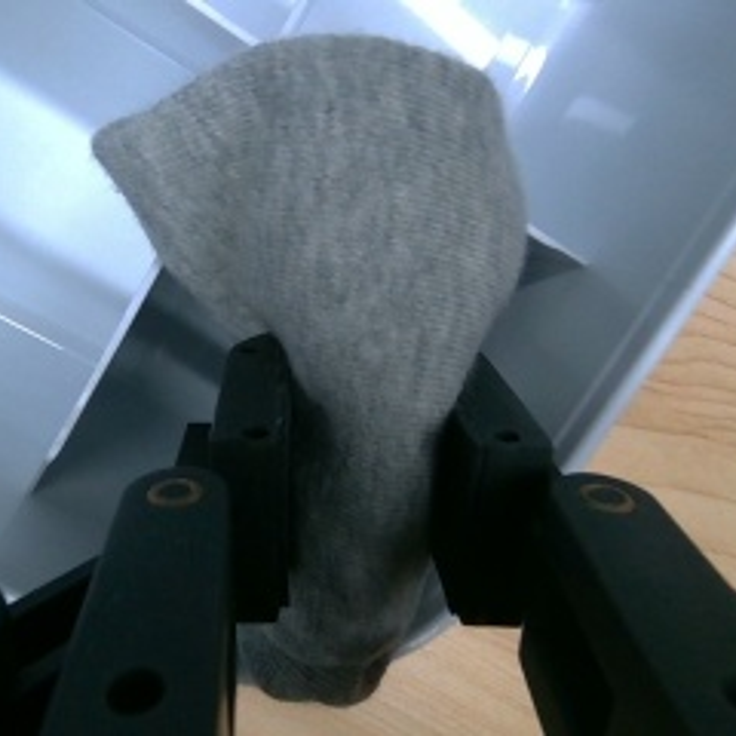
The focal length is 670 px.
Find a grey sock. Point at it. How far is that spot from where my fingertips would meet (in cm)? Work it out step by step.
Where the fingertips would meet: at (348, 419), depth ≈ 11.2 cm
Grey sock: at (338, 231), depth ≈ 7.9 cm
Ahead = object depth - fingertip depth = 7.9 - 11.2 = -3.3 cm
Right of the fingertips ≈ -0.4 cm
Down from the fingertips ≈ -2.5 cm
Distance = √(ahead² + right² + down²) = √((-3.3)² + (-0.4)² + (-2.5)²) = 4.2 cm
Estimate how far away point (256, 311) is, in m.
0.093
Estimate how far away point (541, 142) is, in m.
0.145
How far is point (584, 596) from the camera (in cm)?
6.1
